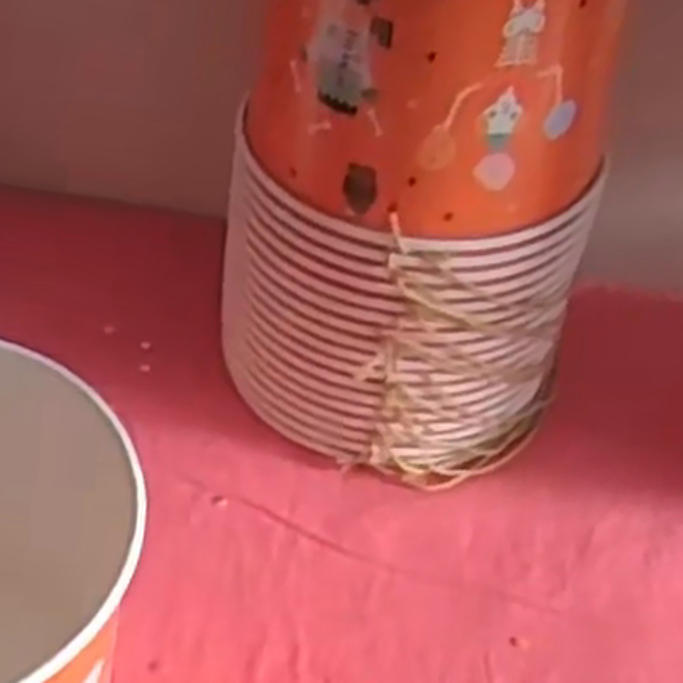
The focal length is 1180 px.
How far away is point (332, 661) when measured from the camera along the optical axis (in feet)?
1.607

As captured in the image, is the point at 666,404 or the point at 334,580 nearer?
the point at 334,580

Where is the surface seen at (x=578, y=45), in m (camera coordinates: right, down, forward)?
(0.086, -0.108, 0.468)

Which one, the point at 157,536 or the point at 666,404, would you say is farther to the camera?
the point at 666,404

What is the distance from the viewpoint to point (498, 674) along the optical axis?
0.493 m

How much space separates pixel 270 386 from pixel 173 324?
8.6cm

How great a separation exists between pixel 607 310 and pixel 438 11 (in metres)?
0.303

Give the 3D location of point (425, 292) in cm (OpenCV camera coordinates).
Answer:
(3.3, -1.9, 49.7)

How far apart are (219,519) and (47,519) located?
0.259 feet

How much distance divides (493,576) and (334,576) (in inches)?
2.81

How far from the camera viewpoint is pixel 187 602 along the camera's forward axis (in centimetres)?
50.4

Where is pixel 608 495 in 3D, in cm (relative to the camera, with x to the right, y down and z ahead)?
(12.6, 7.4, 57.2)

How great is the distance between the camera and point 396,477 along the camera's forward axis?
0.564 meters

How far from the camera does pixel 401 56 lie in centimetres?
44.7

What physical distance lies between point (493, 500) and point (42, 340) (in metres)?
0.244

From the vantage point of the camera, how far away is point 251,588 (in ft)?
1.682

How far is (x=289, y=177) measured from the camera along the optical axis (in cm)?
50.3

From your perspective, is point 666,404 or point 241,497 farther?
point 666,404

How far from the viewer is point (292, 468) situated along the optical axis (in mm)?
564

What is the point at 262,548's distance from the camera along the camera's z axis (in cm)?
52.8
